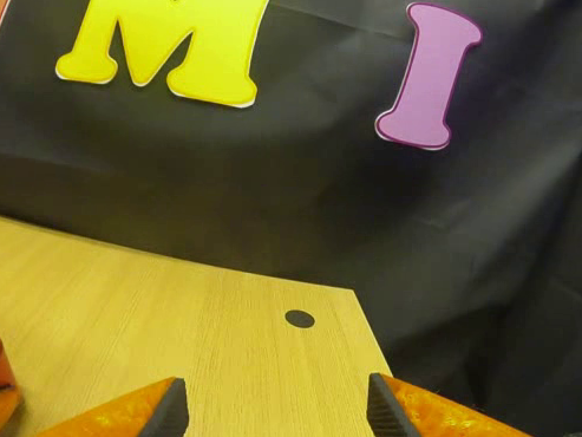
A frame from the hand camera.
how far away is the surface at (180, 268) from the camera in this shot Depth: 732 millimetres.
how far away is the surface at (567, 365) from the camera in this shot Depth: 606 millimetres.
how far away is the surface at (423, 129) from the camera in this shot Depth: 646 millimetres.
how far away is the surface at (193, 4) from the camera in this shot Depth: 518 millimetres.
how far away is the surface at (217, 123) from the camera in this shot Depth: 609 millimetres.
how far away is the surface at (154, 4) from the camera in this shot Depth: 511 millimetres.
